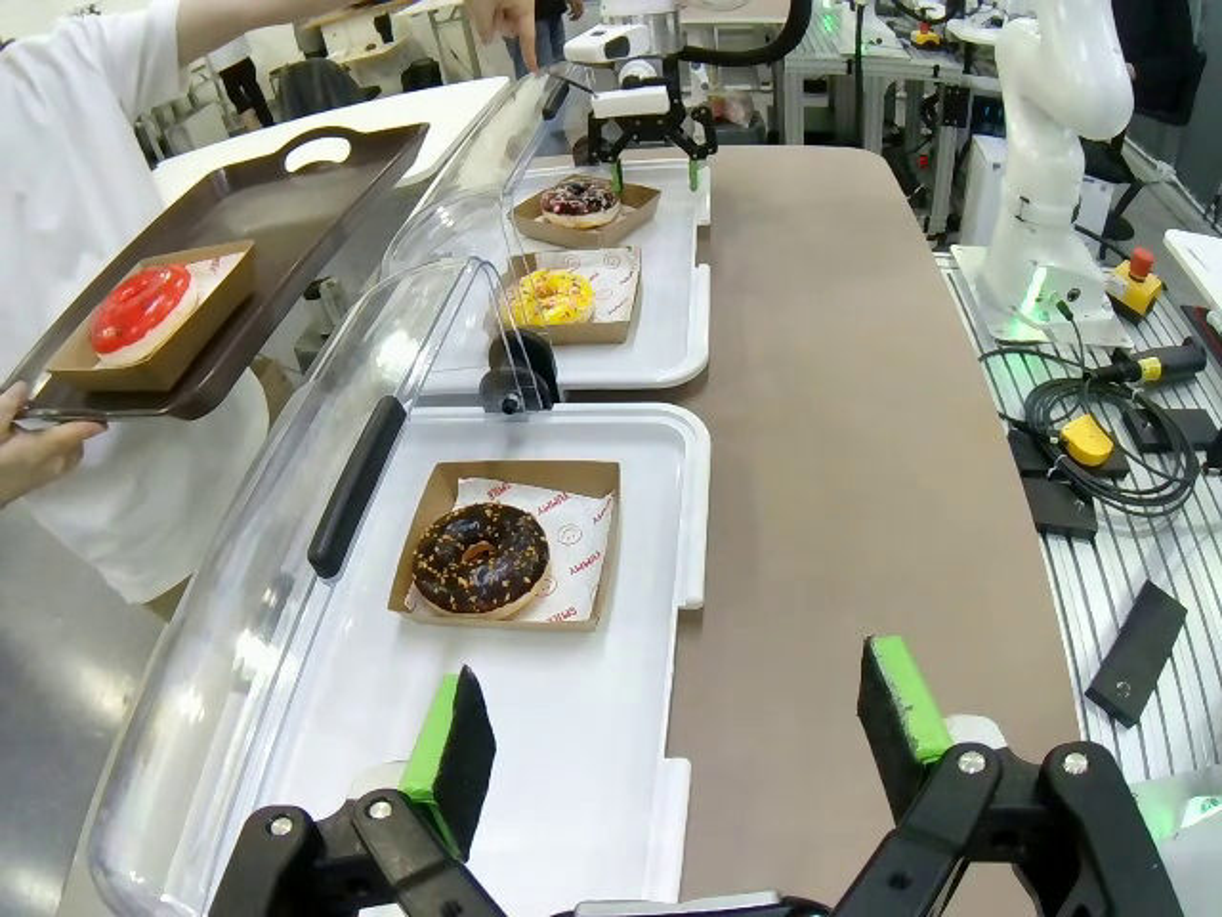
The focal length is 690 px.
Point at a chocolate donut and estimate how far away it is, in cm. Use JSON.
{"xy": [482, 558], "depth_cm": 45.1}
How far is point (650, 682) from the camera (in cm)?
40.6
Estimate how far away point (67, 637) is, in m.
1.514
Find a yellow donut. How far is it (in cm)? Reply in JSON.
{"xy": [554, 297], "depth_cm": 65.0}
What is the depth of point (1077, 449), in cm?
63.0
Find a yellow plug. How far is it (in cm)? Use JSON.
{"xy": [1083, 438], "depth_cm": 63.3}
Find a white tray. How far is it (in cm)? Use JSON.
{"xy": [583, 822], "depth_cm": 35.2}
